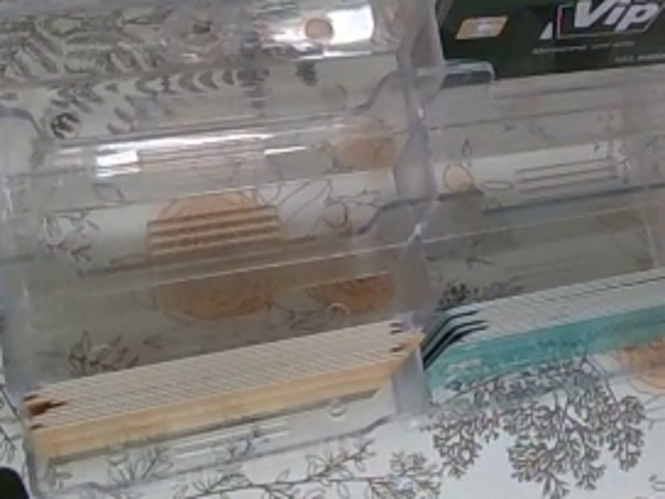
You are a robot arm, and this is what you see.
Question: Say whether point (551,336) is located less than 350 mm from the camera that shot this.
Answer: yes

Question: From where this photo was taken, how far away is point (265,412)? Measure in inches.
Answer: approximately 11.2 in

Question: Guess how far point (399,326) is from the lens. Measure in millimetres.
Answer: approximately 240 mm

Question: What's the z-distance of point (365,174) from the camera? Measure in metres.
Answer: approximately 0.302 m

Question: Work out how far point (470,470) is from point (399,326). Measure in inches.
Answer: approximately 2.9 in

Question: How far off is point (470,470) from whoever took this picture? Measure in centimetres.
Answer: approximately 29.2 cm

